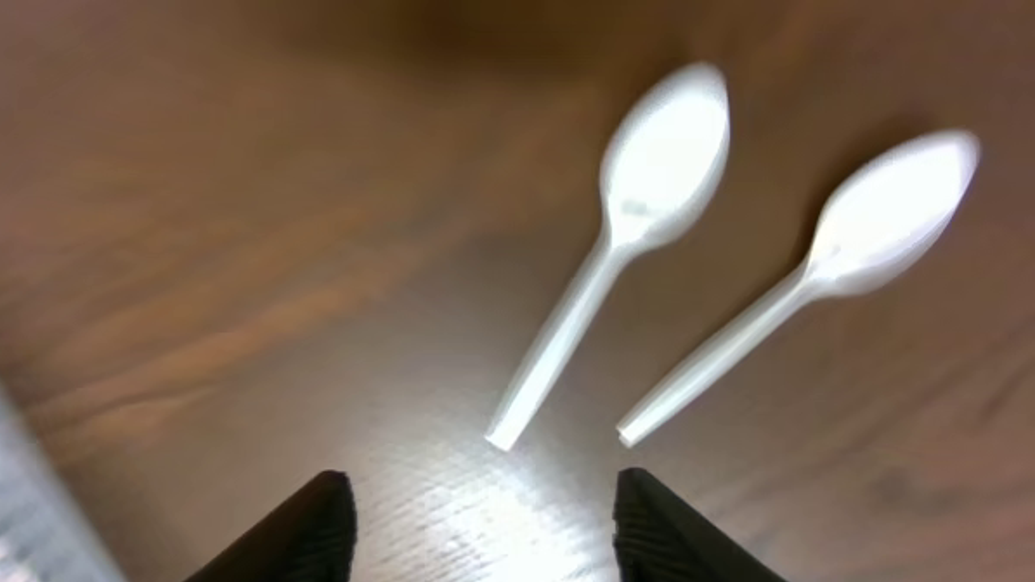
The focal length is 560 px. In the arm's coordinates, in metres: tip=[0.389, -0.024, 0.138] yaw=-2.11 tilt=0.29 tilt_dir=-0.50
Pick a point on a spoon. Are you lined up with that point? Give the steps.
Spoon: at (890, 206)
Where the gripper would land: (481, 341)
Gap right in the image ≈ 0.168 m
Gap up in the image ≈ 0.058 m
Image right, in the arm's axes = (cos(yaw), sin(yaw)) = (cos(-2.11), sin(-2.11)) = (-0.513, -0.858)
Image up, in the arm's axes = (-sin(yaw), cos(yaw)) = (0.858, -0.513)
Move = gap right * image right + gap up * image up = 0.168 * (-0.513, -0.858) + 0.058 * (0.858, -0.513) = (-0.036, -0.174) m
Target = tip + move = (0.389, -0.024) + (-0.036, -0.174) = (0.353, -0.198) m
Length of the move = sqrt((-0.036)^2 + (-0.174)^2) = 0.178 m
Lined up (within 0.02 m)? 0.178 >= 0.02, so no
